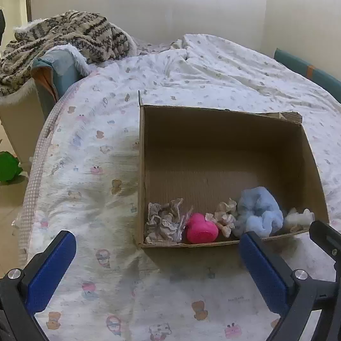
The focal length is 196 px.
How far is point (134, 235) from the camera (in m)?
0.278
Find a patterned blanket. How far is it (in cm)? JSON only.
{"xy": [58, 41], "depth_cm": 48.3}
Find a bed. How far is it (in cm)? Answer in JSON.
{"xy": [112, 291], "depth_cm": 21.4}
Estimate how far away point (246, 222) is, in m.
0.263
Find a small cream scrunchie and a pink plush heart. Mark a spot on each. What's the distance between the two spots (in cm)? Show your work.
Small cream scrunchie: at (225, 216), depth: about 27.5 cm
Pink plush heart: at (199, 228), depth: about 25.9 cm
Offset in the image plane: about 4.5 cm
Depth offset = 27.5 - 25.9 = 1.6 cm
Total distance = sqrt(offset in the image plane^2 + depth offset^2) = sqrt(4.5^2 + 1.6^2) = 4.8 cm
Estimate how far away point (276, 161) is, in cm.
35.1
